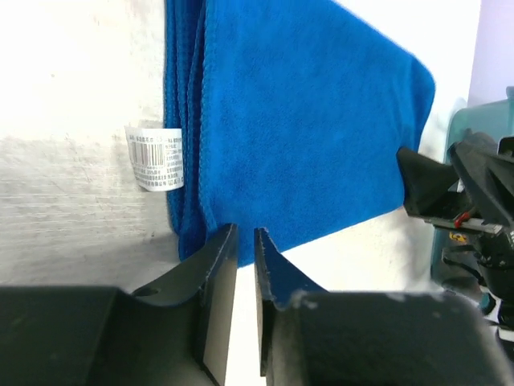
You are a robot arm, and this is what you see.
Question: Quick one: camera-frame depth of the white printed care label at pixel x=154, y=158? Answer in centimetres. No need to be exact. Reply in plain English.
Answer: Looking through the camera, the white printed care label at pixel x=154, y=158 is about 13 centimetres away.

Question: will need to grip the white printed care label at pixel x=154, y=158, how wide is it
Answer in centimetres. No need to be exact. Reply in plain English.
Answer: The physical width of the white printed care label at pixel x=154, y=158 comes out to 2 centimetres.

